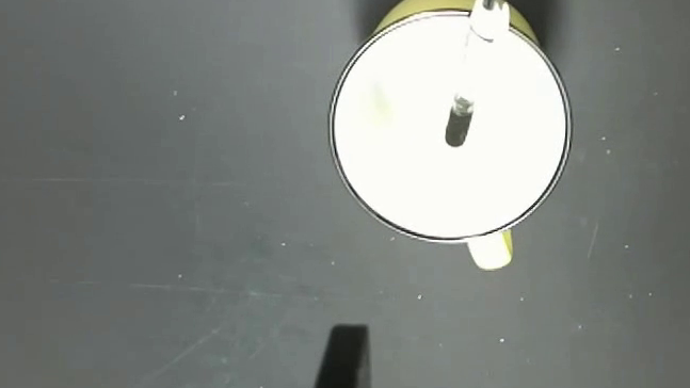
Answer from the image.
<question>Any idea how far the point at (648,235) is from the point at (286,62) in cm?</question>
<answer>approx. 21.1 centimeters</answer>
<question>The point at (7,165): less than 25 centimeters from camera?</question>
<answer>nope</answer>
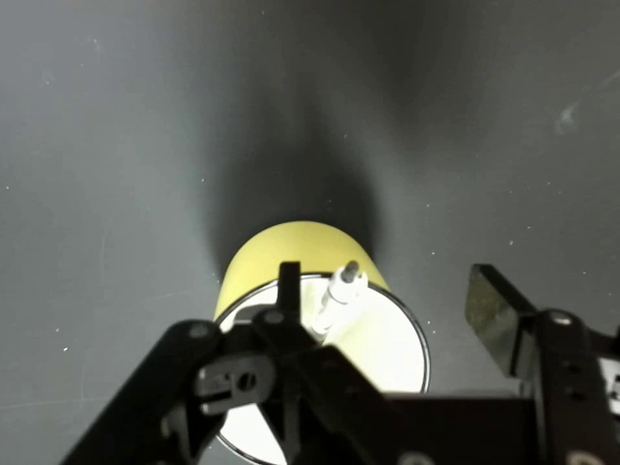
<question>Any idea how far the point at (344,214) is from the point at (297,290) in cm?</question>
<answer>approx. 12.6 centimeters</answer>
<question>The point at (182,59): less than 30 centimeters from camera?</question>
<answer>yep</answer>
